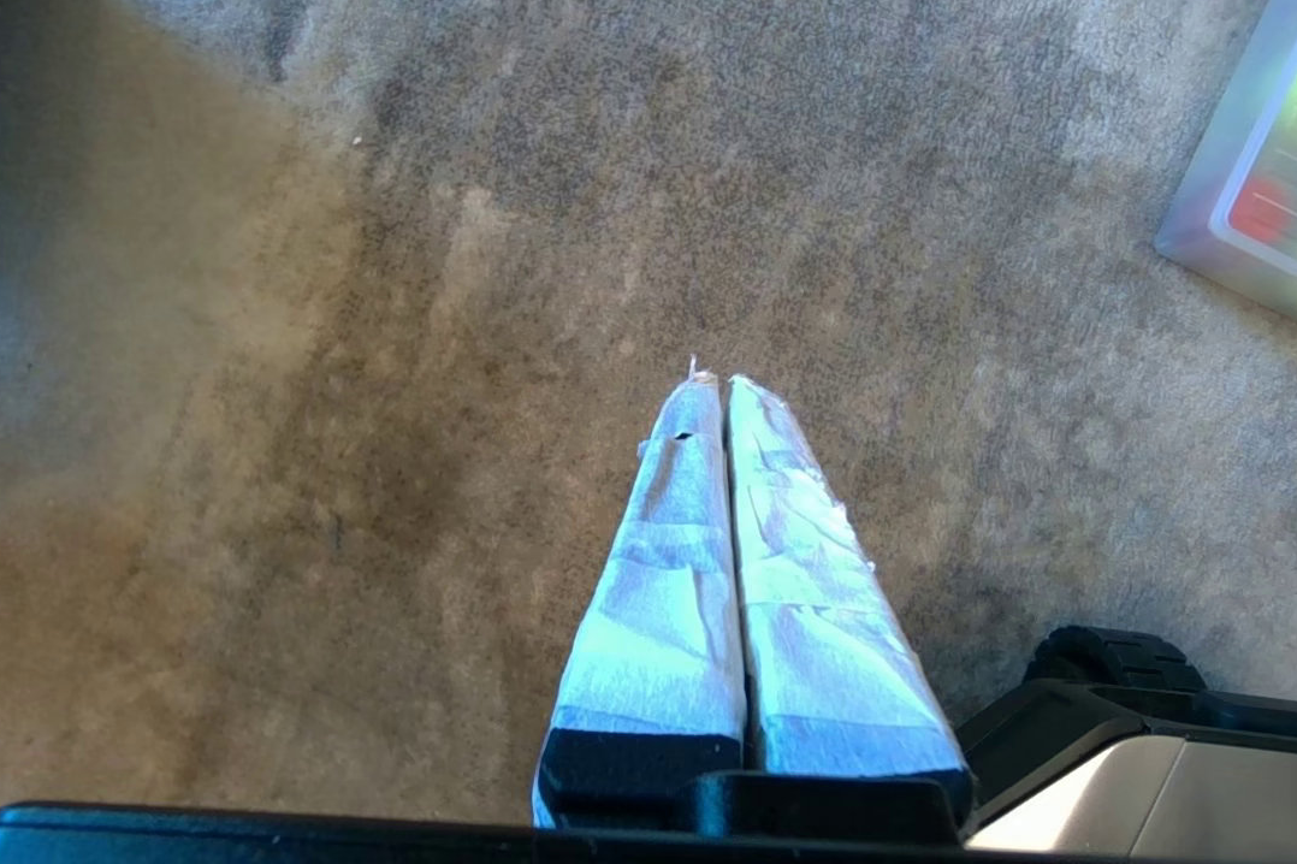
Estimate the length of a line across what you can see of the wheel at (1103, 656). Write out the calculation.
Physical size ≈ 10.4 cm
Endpoints: (1036, 652), (1189, 663)
Size in the image = √((1189 − 1036)² + (663 − 652)²) = 153 px
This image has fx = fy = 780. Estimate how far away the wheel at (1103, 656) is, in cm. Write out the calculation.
Distance from the camera = focal length × physical size ÷ size in the image = 780 × 10.4 ÷ 153 = 53.0 cm
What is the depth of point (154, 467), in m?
0.57
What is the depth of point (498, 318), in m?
0.57
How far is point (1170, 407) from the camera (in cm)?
58.3
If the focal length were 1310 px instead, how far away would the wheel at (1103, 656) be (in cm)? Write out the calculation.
Distance from the camera = focal length × physical size ÷ size in the image = 1310 × 10.4 ÷ 153 = 89.0 cm
